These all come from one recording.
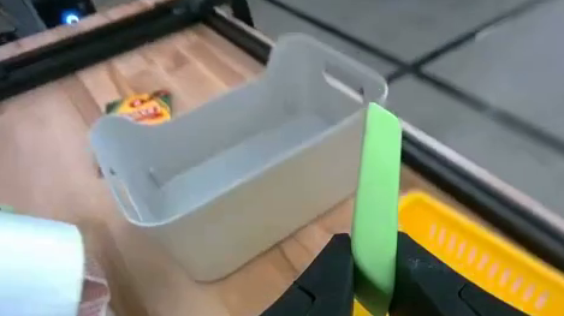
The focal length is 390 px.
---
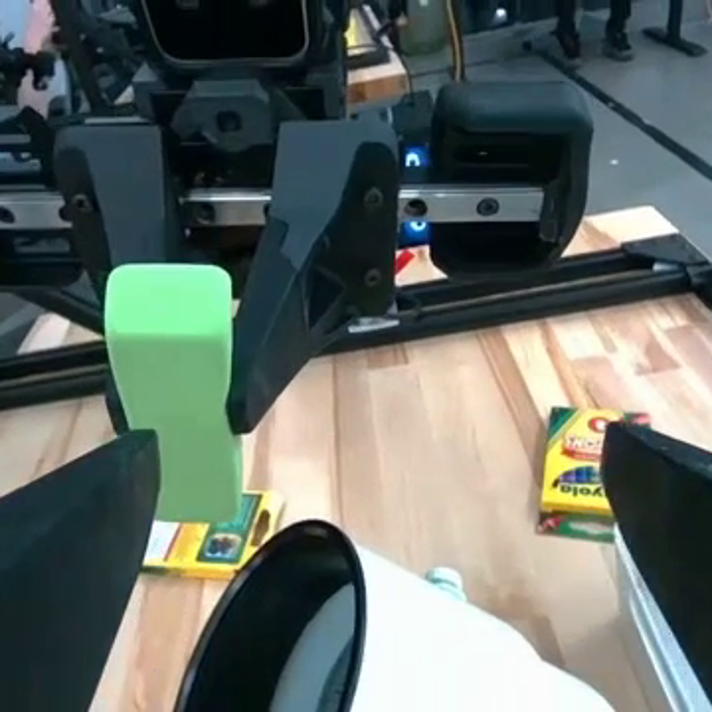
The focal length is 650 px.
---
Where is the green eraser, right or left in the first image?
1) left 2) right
2
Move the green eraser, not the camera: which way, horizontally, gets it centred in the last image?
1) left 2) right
2
